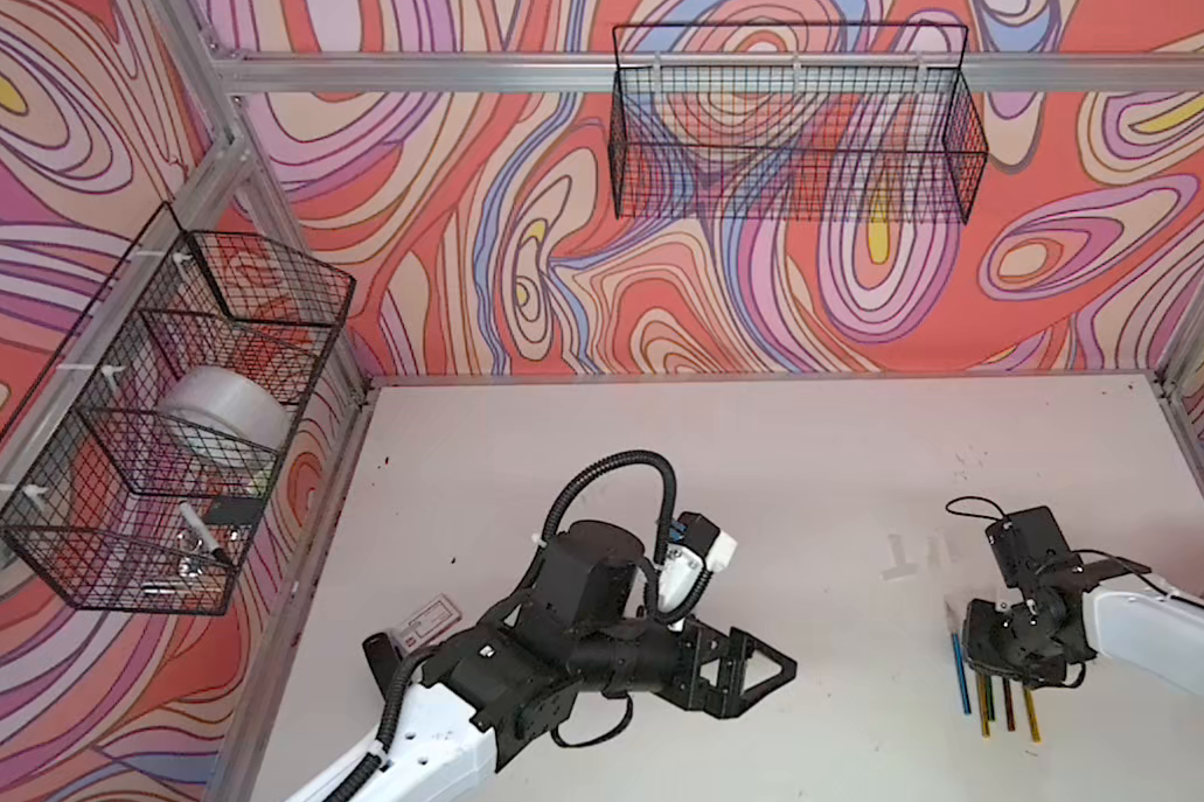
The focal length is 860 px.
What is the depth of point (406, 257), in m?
1.112
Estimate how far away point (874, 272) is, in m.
1.145
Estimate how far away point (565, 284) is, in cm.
114.9
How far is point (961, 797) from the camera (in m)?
0.866
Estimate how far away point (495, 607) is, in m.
0.603
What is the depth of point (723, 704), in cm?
63.3
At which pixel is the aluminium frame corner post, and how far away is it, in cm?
(354, 371), 122.3 cm
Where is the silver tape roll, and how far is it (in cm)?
(237, 422), 73.9 cm
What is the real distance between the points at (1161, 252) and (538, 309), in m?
0.830
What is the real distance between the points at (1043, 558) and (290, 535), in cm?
90.4
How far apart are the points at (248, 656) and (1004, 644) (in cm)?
84.5
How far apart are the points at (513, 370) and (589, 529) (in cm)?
69.9
